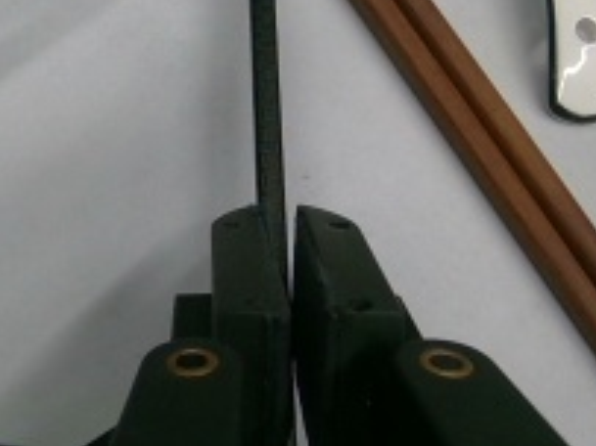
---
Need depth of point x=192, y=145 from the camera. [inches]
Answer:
5.6 inches
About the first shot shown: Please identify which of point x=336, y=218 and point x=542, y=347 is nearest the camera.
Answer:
point x=336, y=218
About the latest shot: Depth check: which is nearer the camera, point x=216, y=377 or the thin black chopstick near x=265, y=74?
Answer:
point x=216, y=377
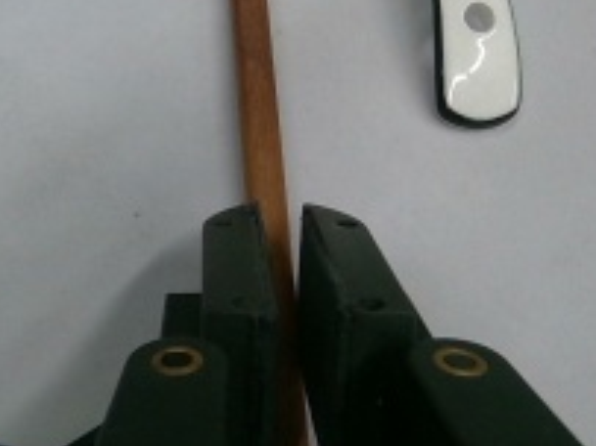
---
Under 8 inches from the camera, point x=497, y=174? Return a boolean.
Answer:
true
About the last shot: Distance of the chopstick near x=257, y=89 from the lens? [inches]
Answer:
5.0 inches
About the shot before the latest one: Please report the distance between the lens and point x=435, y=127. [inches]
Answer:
6.1 inches
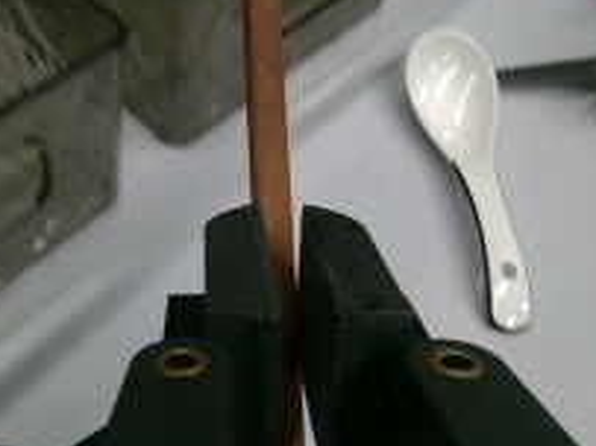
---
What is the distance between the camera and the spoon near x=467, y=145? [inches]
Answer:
10.6 inches
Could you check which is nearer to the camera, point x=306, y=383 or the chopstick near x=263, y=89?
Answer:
point x=306, y=383
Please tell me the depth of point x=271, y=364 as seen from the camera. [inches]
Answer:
3.0 inches
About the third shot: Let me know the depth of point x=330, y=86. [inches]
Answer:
11.4 inches
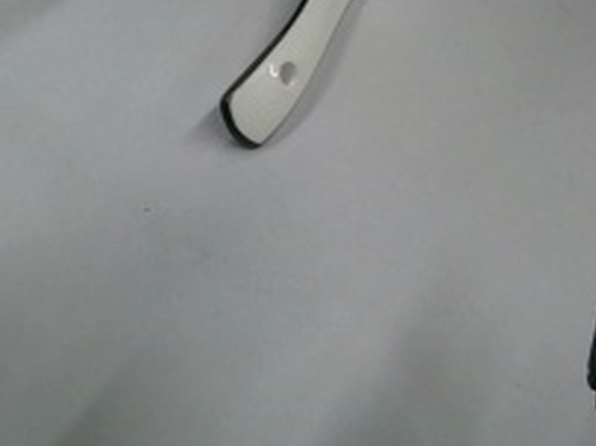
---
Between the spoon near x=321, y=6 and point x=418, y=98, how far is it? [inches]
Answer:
1.6 inches
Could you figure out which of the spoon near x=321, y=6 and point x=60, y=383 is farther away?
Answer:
the spoon near x=321, y=6
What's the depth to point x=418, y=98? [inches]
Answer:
7.4 inches
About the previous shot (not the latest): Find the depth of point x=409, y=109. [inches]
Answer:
11.5 inches
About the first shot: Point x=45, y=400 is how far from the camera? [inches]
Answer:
4.5 inches
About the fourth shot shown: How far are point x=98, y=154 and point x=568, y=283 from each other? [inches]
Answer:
4.6 inches
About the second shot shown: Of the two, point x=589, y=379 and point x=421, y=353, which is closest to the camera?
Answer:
point x=421, y=353
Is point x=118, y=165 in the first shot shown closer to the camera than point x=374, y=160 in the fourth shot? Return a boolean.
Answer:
true
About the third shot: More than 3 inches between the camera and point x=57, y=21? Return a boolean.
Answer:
true
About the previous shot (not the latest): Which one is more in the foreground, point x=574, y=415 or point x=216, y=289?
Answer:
point x=216, y=289
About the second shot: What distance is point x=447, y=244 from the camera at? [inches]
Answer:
4.9 inches
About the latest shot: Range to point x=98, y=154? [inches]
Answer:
6.0 inches
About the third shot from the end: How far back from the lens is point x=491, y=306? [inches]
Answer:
4.7 inches
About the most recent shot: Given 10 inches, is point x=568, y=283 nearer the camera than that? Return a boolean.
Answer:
true
